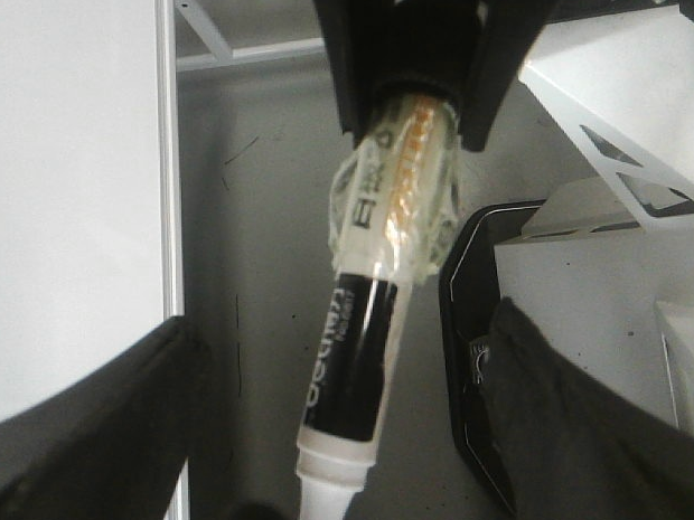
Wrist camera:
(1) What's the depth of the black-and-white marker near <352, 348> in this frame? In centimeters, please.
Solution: Depth: 9.9cm.
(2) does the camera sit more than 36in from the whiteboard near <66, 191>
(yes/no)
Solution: no
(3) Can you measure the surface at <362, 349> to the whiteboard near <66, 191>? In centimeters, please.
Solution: My estimate is 35.6cm.
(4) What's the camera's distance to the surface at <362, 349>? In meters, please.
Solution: Close to 0.099m.
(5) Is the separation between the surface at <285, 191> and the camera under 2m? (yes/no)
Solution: yes
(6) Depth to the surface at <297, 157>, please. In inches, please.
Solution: That's 46.1in.
